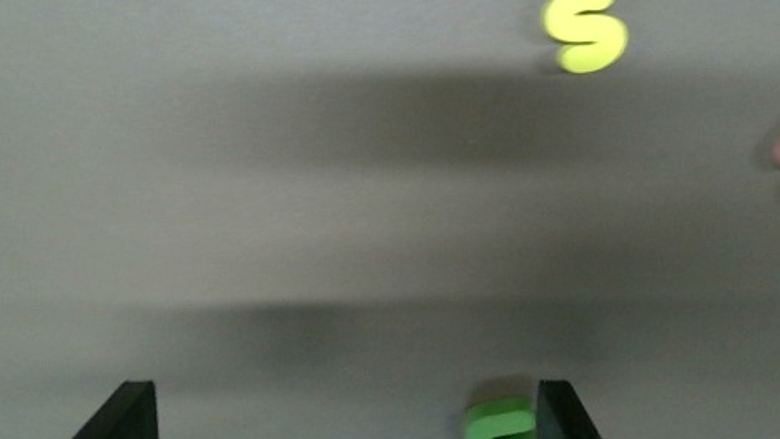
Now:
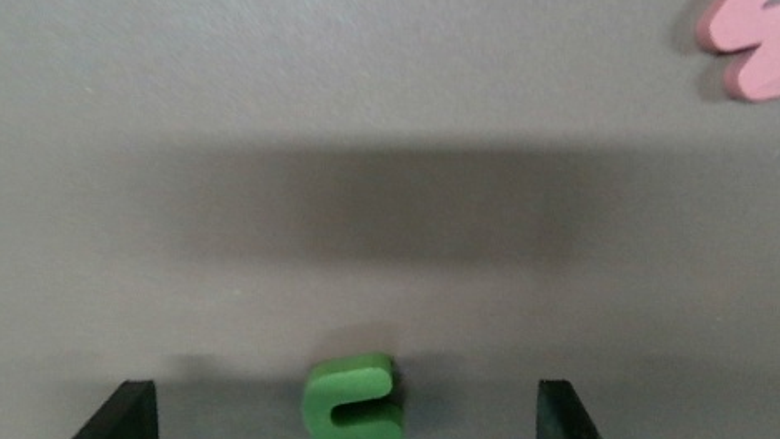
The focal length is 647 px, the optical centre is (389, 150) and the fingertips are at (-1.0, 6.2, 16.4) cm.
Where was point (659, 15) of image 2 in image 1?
[744, 142]
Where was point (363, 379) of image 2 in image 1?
[513, 419]
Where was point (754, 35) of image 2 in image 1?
out of view
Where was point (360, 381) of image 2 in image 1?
[510, 420]
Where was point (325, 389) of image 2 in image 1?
[484, 426]
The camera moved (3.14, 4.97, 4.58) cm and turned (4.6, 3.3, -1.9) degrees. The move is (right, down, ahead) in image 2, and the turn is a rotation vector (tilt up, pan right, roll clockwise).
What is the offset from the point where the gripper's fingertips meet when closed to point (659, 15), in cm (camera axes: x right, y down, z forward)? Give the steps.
Same point in image 1: (744, 142)
Lens distortion: small
With the camera's turn undone = (744, 142) rotated by (-4.6, -3.3, 1.9) degrees = (697, 204)
Parallax in y = 204 − 15 = 189 px
Pixels from centre = 204 − 150 = 54 px
Depth = (focal length × move down − pixels from centre × move ahead) ÷ parallax = (647 × 4.97 − 54 × 4.58) ÷ 189 = (3215.59 − 247.32) ÷ 189 = 2968.27 ÷ 189 = 15.7 cm
Right of the camera = (x − centre x) × depth ÷ focal length = (659 − 389) × 15.7 ÷ 647 = 6.6 cm
Down from the camera = (y − centre y) × depth ÷ focal length = (15 − 150) × 15.7 ÷ 647 = -3.3 cm
Offset = (right, down, depth) − fingertips = (6.6, -3.3, 15.7) − (-1.0, 6.2, 16.4) = (7.6, -9.5, -0.7) cm
Between the fingers? no
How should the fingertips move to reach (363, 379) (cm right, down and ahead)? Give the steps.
Same point in image 1: (513, 419)
Lens distortion: small
With the camera's turn undone = (513, 419) rotated by (-4.6, -3.3, 1.9) degrees = (469, 483)
Parallax in x = 469 − 363 = 106 px
Pixels from centre = 469 − 389 = 80 px
Depth = (focal length × move right − pixels from centre × move ahead) ÷ parallax = (647 × 3.14 − 80 × 4.58) ÷ 106 = (2031.58 − 366.4) ÷ 106 = 1665.18 ÷ 106 = 15.7 cm
Right of the camera = (x − centre x) × depth ÷ focal length = (363 − 389) × 15.7 ÷ 647 = -0.6 cm
Down from the camera = (y − centre y) × depth ÷ focal length = (379 − 150) × 15.7 ÷ 647 = 5.6 cm
Offset = (right, down, depth) − fingertips = (-0.6, 5.6, 15.7) − (-1.0, 6.2, 16.4) = (0.4, -0.6, -0.7) cm
Between the fingers? yes
